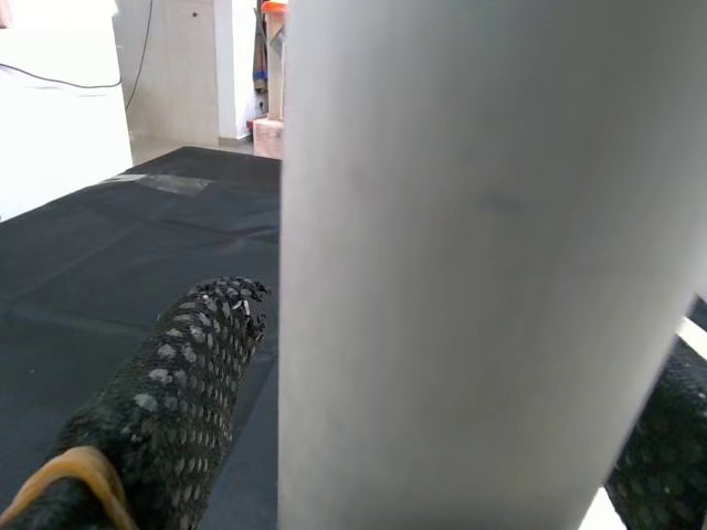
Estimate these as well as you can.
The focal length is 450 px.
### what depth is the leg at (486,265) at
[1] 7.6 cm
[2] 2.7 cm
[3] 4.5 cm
[3]

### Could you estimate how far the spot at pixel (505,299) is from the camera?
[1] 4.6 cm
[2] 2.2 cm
[1]

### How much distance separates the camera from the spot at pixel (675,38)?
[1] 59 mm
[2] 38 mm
[2]

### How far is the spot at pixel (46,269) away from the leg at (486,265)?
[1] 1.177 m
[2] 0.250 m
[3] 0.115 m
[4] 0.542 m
[4]

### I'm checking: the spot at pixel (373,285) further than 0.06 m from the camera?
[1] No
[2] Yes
[1]

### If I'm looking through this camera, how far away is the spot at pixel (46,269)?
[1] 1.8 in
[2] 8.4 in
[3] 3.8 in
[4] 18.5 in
[4]

